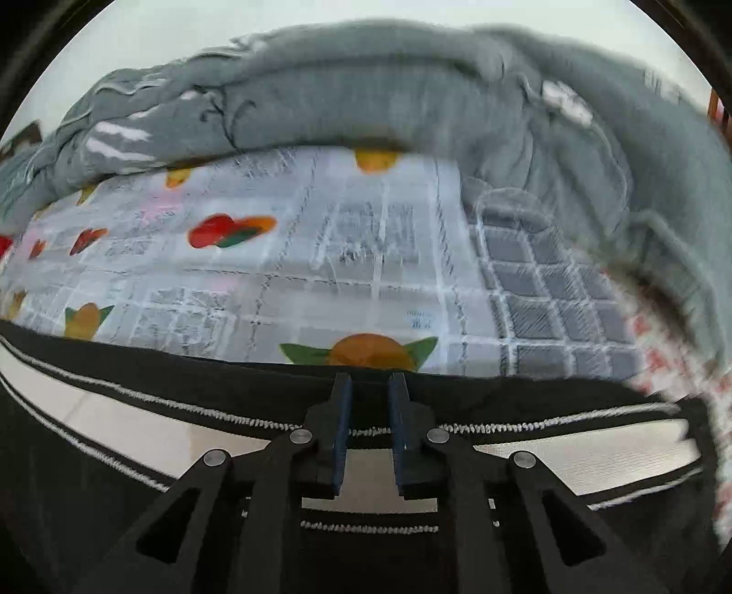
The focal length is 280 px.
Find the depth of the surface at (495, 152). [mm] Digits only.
216
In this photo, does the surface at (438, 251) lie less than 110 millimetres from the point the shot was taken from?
No
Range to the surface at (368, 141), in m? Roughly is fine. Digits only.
0.25
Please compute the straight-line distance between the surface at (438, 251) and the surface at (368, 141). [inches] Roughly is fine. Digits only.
6
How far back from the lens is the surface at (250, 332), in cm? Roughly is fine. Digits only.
15
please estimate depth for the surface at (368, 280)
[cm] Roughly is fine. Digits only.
19
